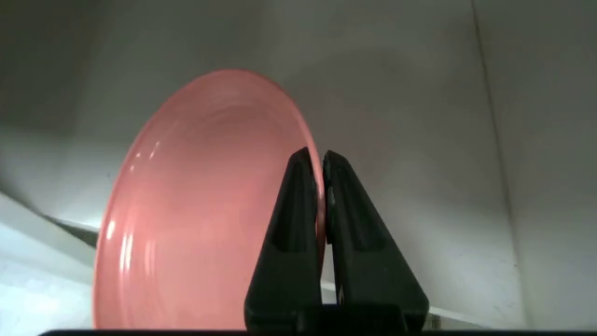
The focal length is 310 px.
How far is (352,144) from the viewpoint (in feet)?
0.84

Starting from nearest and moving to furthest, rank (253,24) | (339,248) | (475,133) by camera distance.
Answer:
(339,248) < (475,133) < (253,24)

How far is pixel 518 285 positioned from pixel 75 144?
368 millimetres

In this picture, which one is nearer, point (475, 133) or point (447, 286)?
point (447, 286)

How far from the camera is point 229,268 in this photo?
5.98 inches

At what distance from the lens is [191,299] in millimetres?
157

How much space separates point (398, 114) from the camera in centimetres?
26.9

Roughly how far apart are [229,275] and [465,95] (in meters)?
0.25

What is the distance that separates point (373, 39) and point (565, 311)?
11.02 inches

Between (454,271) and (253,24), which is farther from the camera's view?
(253,24)

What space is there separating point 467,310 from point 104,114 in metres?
0.34

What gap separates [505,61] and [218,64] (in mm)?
276

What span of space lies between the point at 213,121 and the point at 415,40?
10.12 inches

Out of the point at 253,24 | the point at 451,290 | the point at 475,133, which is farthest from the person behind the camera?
the point at 253,24

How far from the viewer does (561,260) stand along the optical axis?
163mm

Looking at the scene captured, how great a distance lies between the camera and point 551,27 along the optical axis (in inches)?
8.18

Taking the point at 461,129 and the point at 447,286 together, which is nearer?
the point at 447,286

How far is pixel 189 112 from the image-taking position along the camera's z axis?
17.2 cm

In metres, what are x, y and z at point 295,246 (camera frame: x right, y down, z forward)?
(-0.001, 0.020, 0.080)

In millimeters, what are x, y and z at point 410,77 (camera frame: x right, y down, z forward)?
(109, -90, 292)

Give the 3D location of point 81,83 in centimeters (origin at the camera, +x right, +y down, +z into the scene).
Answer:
(-23.2, -9.5, 32.4)

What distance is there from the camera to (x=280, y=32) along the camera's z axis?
0.35 m

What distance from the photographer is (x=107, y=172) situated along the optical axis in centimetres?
26.2
